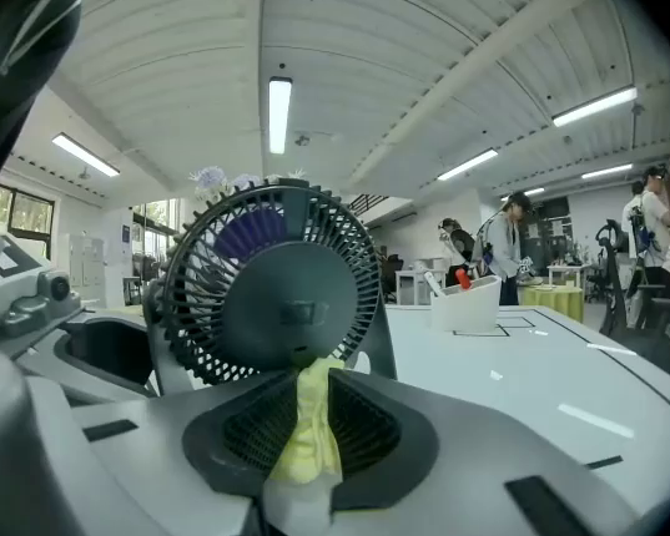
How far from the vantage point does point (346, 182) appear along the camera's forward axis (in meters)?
3.961

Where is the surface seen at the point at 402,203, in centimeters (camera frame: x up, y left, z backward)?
(164.5, -174.0, -465.1)

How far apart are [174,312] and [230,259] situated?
3.9 cm

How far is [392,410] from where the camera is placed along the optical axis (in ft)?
0.193

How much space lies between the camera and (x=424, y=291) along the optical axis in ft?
12.189

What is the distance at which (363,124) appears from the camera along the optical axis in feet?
7.538

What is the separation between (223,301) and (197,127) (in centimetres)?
299.4

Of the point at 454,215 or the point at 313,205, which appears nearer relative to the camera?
the point at 313,205

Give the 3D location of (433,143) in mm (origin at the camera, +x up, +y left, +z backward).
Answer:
(2042, -1658, -2671)

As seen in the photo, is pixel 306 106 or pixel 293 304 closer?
pixel 293 304

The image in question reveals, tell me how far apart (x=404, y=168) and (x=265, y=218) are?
416.3 centimetres

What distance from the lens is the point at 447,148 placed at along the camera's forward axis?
276.4 cm

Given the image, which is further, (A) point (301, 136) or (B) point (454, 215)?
(B) point (454, 215)

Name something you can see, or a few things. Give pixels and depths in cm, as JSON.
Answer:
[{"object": "yellow cloth", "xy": [310, 436], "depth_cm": 8.9}, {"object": "round grille", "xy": [203, 293], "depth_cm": 7.8}]

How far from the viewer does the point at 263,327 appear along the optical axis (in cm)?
9.3

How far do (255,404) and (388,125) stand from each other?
3.195 m

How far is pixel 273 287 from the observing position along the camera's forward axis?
0.309ft

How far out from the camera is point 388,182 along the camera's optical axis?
400.5cm
